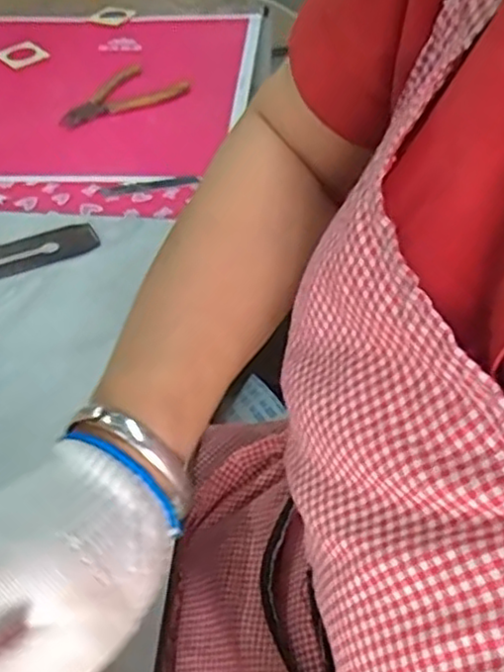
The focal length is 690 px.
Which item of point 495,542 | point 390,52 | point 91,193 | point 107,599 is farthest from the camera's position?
point 91,193

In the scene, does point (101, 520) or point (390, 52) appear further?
point (390, 52)

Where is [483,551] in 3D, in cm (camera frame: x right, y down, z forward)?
(5.4, 5.1, 16.3)

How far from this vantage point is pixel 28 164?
0.810 metres

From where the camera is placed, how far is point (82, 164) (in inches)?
32.84

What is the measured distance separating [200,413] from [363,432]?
9.7 centimetres

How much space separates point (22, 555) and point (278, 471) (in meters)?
0.292

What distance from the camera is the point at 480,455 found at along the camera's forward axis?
0.171 metres

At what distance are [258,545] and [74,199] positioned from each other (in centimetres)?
40.9

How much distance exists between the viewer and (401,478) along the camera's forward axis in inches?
7.52

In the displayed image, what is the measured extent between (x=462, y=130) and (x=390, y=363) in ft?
0.218

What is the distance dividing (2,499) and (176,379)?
85mm

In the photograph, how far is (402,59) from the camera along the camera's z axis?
0.897 feet

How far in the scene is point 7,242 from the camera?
61.3 cm

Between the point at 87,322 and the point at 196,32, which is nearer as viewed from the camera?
the point at 87,322

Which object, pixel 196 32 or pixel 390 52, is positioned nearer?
pixel 390 52

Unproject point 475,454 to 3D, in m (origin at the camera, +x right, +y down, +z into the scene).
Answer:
(0.055, 0.030, 0.173)

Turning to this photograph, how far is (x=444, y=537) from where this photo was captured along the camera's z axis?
17.7 centimetres

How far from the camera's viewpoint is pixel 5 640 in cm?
20.1

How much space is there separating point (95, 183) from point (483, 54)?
562mm

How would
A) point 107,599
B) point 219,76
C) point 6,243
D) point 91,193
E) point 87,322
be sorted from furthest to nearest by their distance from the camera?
point 219,76 → point 91,193 → point 6,243 → point 87,322 → point 107,599

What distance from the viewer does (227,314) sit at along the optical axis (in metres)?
0.312

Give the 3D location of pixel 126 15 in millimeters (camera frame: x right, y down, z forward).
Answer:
(-181, -445, 1016)
